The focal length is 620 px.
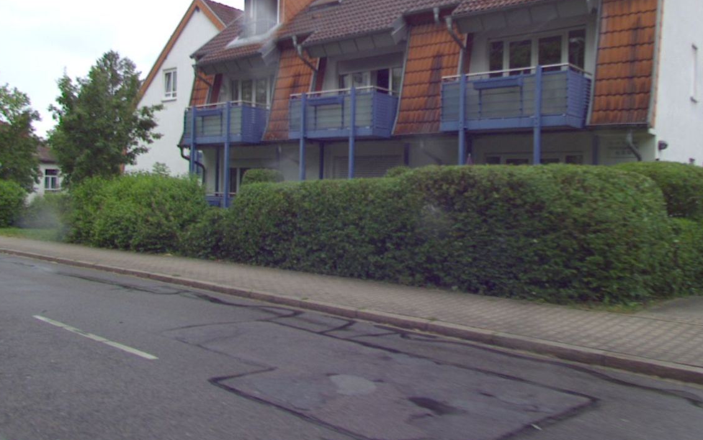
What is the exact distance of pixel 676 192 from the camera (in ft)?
34.8

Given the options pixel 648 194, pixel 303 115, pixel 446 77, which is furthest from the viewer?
pixel 303 115

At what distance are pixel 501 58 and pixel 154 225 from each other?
409 inches

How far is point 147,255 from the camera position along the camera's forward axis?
16.4 metres

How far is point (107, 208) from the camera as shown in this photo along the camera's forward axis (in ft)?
59.4

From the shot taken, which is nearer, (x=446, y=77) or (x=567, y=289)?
(x=567, y=289)

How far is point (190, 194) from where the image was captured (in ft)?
55.0

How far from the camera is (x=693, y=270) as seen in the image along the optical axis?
1019 centimetres

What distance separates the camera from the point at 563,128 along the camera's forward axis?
13.6 metres

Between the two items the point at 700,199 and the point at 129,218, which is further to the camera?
the point at 129,218

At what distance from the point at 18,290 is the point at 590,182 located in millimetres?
9341

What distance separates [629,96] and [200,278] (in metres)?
9.23

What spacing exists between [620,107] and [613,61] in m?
0.99

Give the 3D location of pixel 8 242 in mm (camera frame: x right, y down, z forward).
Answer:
(-12588, 770, 22538)

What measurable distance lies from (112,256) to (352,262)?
8154mm

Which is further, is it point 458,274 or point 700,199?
point 700,199

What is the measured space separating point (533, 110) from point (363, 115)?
4443 millimetres

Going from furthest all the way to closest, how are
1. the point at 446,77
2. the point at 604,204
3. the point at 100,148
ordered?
the point at 100,148, the point at 446,77, the point at 604,204

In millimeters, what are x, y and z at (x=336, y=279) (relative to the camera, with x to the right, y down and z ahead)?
(-284, 1078, 11794)

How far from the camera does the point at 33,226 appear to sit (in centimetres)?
2949

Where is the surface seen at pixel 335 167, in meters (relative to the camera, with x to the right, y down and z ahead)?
(-0.45, -1.50, 18.15)

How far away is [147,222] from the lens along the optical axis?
54.8 feet

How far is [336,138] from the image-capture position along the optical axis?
52.1 ft
